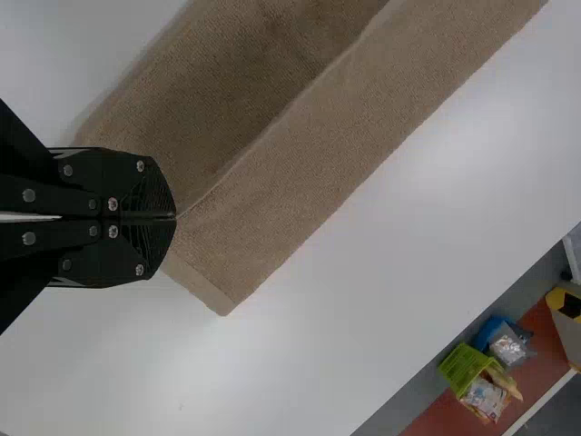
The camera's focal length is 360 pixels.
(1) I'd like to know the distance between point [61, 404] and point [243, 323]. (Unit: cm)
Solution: 16.5 centimeters.
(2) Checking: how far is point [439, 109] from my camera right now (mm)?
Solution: 348 millimeters.
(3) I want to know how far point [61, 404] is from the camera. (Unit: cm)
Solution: 30.0 centimeters.
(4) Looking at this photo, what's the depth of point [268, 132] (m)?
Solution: 0.278 meters.
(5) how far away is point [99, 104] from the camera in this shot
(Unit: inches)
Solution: 9.5 inches.
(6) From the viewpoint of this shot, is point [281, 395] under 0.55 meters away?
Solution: Yes.
